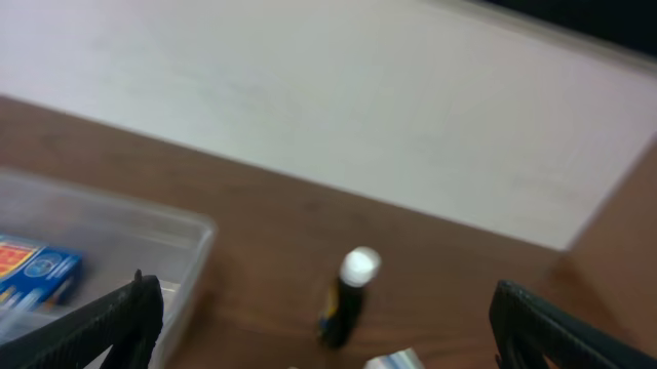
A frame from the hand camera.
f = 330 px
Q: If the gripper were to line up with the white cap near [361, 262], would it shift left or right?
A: right
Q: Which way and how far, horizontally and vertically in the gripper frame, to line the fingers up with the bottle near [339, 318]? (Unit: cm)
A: right: 1.3cm; down: 19.5cm
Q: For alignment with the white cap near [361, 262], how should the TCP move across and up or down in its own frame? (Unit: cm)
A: right: 3.4cm; down: 13.2cm
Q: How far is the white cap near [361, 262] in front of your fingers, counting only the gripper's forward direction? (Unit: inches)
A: 7.4in
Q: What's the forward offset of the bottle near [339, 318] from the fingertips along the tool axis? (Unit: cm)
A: 17.9cm
